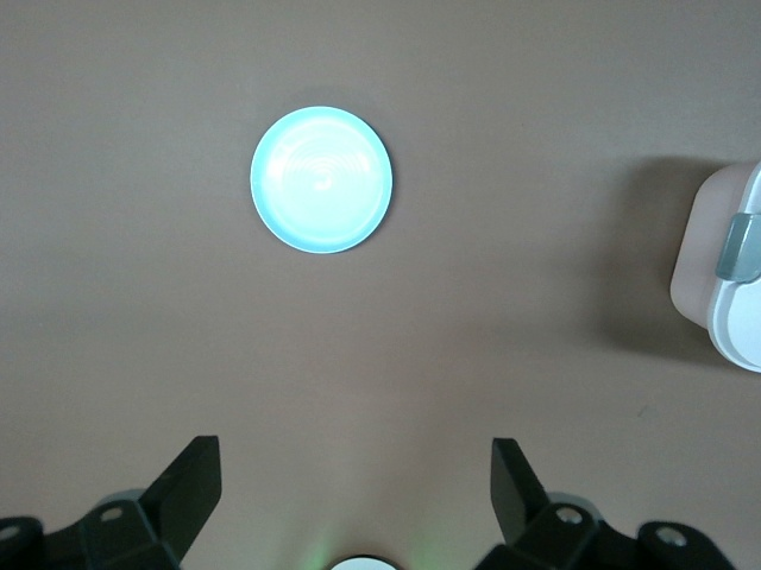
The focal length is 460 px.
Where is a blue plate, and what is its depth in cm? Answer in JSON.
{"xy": [321, 166], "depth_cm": 59.7}
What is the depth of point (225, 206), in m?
0.626
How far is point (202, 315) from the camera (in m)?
0.660
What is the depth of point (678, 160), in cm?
56.7
